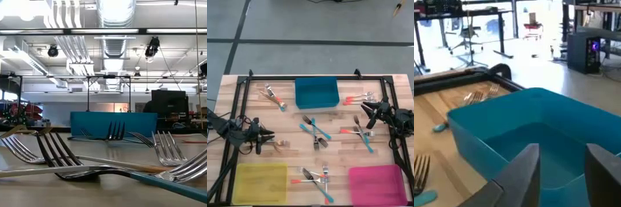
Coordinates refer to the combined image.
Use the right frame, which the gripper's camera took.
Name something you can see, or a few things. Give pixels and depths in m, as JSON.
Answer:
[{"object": "blue bin", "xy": [613, 142], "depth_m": 0.405}]

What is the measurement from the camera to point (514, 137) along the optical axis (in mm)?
500

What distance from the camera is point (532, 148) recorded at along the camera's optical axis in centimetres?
9.9

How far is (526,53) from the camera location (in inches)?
179.93

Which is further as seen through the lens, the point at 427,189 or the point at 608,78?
the point at 608,78

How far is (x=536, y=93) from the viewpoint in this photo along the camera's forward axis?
1.757 feet

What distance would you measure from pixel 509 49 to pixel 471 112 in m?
4.13

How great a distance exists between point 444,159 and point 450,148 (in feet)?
0.10

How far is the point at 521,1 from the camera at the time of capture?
169.94 inches

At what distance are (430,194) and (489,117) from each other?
0.580 feet

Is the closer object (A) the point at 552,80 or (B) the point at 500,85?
(B) the point at 500,85

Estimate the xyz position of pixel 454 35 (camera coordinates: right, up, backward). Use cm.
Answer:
(-89.8, 98.1, -422.5)

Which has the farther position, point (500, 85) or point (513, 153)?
point (500, 85)

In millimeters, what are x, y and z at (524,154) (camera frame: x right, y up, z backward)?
(2, -17, -92)

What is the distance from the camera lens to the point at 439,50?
4216mm

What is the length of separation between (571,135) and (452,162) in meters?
0.20

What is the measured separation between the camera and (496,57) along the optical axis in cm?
431.5

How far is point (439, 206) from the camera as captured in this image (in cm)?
33.3
